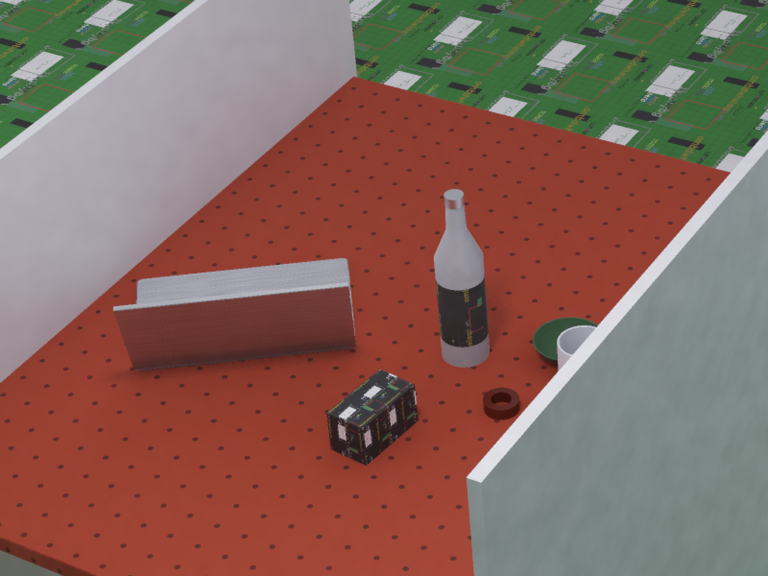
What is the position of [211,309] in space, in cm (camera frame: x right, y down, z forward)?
(-26.2, 3.3, 347.6)

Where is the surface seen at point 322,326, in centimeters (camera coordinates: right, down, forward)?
(-9.7, 6.1, 357.1)

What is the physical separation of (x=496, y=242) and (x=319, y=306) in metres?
0.473

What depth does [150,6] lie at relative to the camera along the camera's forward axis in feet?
20.429

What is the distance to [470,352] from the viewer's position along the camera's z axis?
3.576 metres

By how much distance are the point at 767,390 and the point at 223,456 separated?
834mm

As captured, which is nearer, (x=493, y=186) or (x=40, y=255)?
(x=40, y=255)

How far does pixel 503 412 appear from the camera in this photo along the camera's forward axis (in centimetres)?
347.0

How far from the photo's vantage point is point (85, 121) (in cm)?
367.1

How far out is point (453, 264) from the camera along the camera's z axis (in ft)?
11.423

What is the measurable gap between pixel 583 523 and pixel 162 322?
2.717 feet

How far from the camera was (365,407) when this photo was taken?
341.4 cm

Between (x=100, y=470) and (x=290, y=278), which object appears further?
(x=290, y=278)

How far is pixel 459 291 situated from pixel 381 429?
0.254m

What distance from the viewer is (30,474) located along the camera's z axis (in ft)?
11.369

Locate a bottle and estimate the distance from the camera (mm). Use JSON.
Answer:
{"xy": [461, 289], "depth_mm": 3503}

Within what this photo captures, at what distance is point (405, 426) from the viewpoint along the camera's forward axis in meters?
3.469

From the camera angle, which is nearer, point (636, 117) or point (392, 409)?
point (392, 409)

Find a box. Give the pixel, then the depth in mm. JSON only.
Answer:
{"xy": [372, 417], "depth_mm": 3394}
